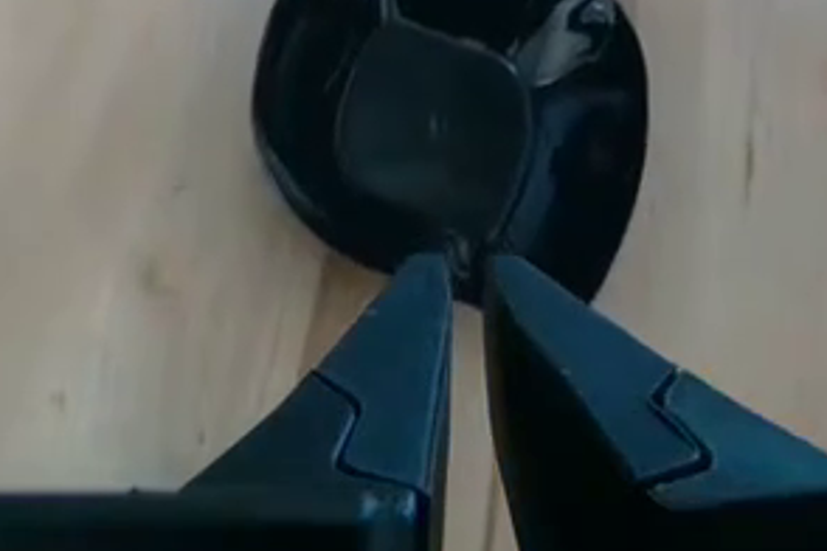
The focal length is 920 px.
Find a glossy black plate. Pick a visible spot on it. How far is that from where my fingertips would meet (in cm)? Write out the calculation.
Where the fingertips would meet: at (487, 307), depth ≈ 10.9 cm
Glossy black plate: at (448, 88), depth ≈ 21.0 cm
Forward = object depth − fingertip depth = 21.0 − 10.9 = 10.1 cm
Right of the fingertips ≈ 0.1 cm
Down from the fingertips ≈ -3.3 cm
Straight-line distance = √(forward² + right² + down²) = √(10.1² + 0.1² + (-3.3)²) = 10.6 cm
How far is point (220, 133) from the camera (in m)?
0.205
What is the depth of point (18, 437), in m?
0.175
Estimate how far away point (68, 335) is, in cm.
18.4
